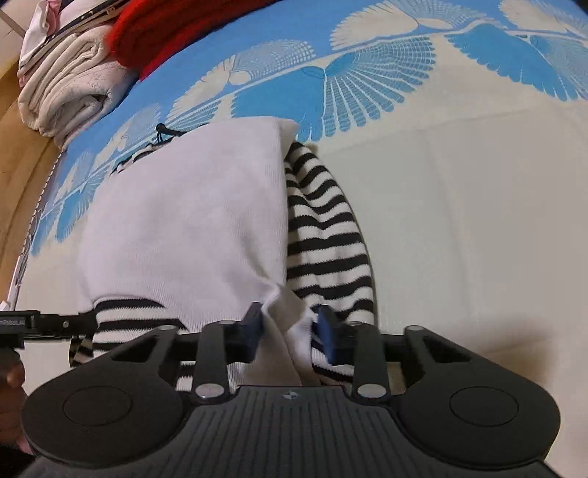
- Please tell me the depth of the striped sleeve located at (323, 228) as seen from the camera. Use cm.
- 16.3 centimeters
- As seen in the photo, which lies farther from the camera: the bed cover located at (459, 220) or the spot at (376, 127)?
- the spot at (376, 127)
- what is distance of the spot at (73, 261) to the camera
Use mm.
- 393 millimeters
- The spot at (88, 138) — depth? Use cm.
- 68.6 centimeters
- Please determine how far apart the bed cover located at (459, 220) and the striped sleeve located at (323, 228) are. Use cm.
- 9.0 centimeters
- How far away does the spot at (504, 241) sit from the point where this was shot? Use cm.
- 13.6 centimeters
